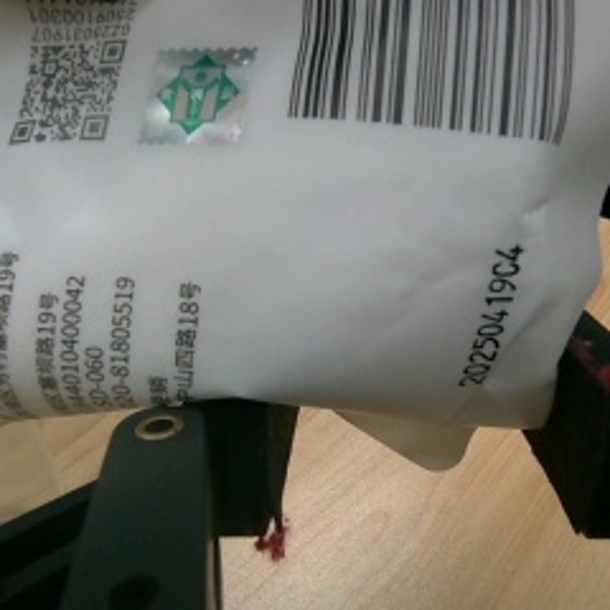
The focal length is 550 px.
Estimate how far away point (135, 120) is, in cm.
6.1
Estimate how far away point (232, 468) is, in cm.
6.7
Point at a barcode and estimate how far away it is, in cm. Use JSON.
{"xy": [440, 64], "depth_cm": 5.9}
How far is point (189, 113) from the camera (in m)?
0.06
